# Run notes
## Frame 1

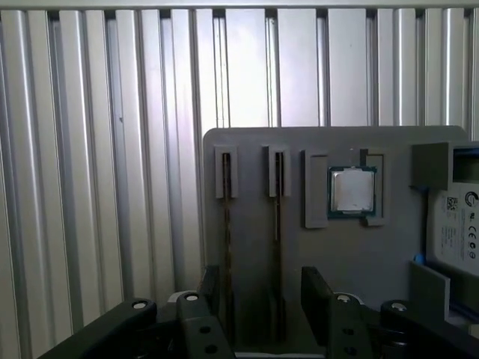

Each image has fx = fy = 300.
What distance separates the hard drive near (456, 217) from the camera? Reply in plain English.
20 centimeters or so.
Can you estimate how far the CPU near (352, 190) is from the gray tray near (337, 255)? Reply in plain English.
approx 5 centimeters
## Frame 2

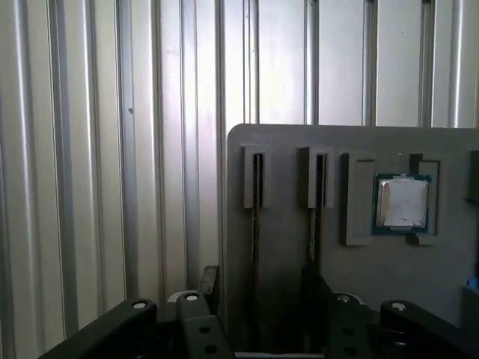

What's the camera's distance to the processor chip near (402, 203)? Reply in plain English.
18 centimeters or so.
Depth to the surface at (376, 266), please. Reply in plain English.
Roughly 19 centimeters from the viewpoint.
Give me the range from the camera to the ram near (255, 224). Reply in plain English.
The camera is 17 centimeters from the ram near (255, 224).
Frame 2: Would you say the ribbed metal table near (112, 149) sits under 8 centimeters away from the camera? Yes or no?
No.
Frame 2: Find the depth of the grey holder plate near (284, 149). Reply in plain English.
It's 18 centimeters away.
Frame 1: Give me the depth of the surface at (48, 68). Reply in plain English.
About 21 centimeters from the camera.
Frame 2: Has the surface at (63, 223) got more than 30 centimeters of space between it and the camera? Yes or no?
No.
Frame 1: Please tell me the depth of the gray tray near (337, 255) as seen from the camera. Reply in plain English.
Roughly 23 centimeters.
